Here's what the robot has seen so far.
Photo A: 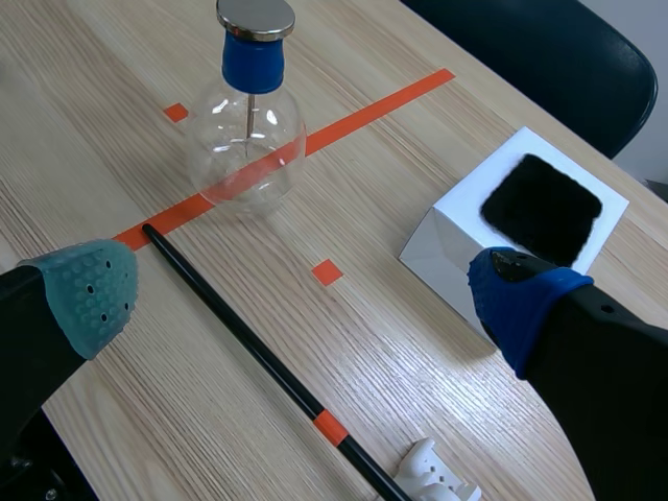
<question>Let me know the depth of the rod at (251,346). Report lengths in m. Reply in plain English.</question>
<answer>Roughly 0.283 meters from the viewpoint.</answer>
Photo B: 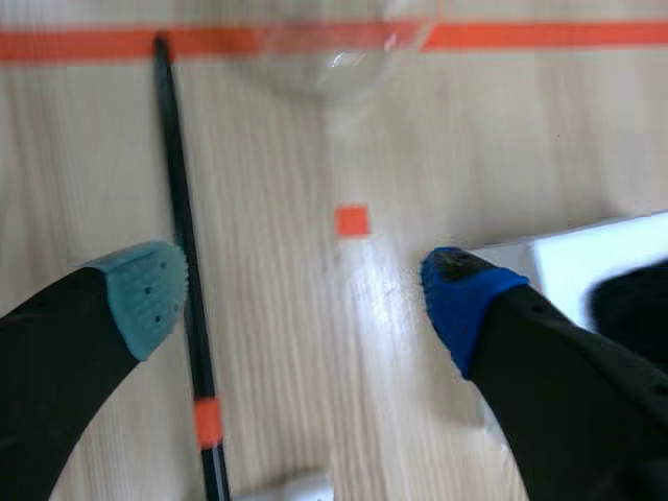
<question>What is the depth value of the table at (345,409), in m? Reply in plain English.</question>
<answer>It's roughly 0.236 meters from the lens.</answer>
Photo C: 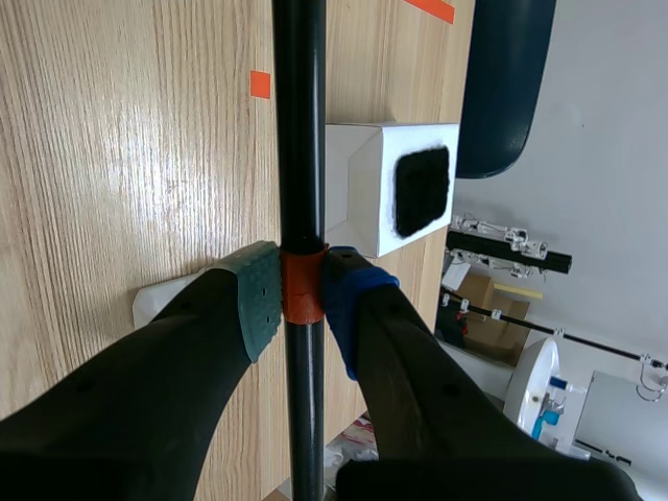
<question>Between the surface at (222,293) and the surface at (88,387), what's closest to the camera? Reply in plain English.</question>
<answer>That's the surface at (88,387).</answer>
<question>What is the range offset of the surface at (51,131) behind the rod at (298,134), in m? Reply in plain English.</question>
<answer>0.123 meters behind.</answer>
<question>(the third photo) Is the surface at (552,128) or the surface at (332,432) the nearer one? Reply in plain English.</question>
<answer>The surface at (332,432), by the look of it.</answer>
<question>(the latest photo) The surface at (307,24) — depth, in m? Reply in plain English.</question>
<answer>Around 0.086 meters.</answer>
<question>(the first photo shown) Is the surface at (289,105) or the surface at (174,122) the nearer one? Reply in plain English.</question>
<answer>The surface at (289,105) is nearer.</answer>
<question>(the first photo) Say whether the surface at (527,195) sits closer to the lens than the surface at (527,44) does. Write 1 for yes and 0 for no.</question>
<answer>1</answer>
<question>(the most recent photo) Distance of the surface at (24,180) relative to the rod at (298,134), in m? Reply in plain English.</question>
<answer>The distance is about 0.196 meters.</answer>
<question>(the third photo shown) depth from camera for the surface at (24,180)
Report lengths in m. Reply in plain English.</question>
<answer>0.212 meters from the camera.</answer>
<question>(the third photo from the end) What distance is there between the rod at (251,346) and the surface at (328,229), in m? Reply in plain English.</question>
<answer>Looks like 0.124 meters.</answer>
